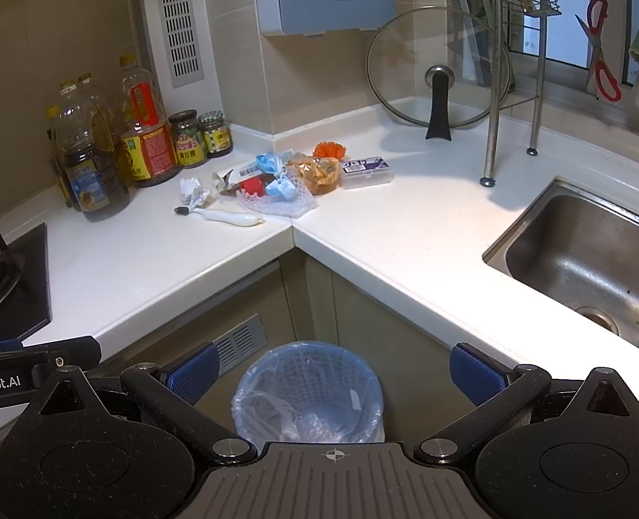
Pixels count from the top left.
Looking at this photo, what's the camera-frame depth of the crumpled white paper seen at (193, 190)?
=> about 56.7cm
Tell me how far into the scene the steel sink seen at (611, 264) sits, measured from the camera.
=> about 54.5cm
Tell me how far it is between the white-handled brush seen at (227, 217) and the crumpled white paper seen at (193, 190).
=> about 9.7cm
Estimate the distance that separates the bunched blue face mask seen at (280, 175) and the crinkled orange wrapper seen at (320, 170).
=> about 6.6cm
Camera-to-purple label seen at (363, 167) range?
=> about 58.2cm
